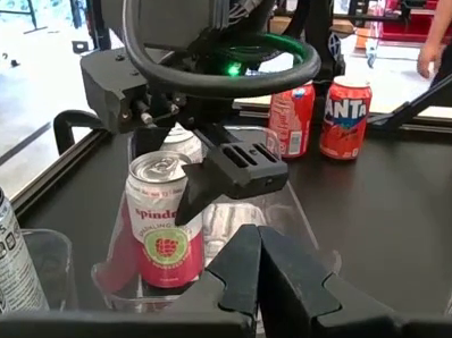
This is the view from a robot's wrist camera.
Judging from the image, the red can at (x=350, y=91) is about 4.9 inches long.
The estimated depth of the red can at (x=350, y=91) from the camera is 21.3 inches.
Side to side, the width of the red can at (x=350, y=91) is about 2.5 inches.
